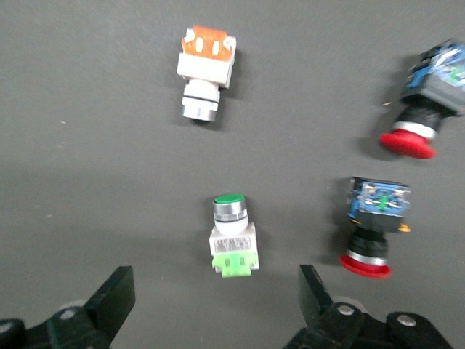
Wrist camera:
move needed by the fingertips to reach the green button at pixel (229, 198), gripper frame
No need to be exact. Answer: 1 cm right, then 4 cm up, then 7 cm forward.
